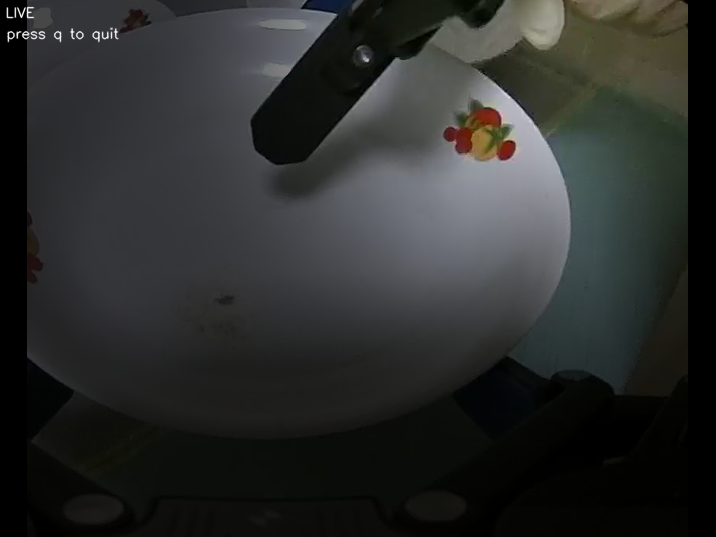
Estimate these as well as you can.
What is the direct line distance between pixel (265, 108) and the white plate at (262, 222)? 4.3 cm.
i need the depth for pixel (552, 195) 15.0 cm.
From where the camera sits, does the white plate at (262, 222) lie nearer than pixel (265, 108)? Nope.
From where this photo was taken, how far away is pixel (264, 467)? 17.7 cm.
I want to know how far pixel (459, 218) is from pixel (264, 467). 9.8 cm.
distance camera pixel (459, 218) 17.2 cm.
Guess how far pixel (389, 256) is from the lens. 17.1 cm.
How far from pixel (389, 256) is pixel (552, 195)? 5.1 cm.
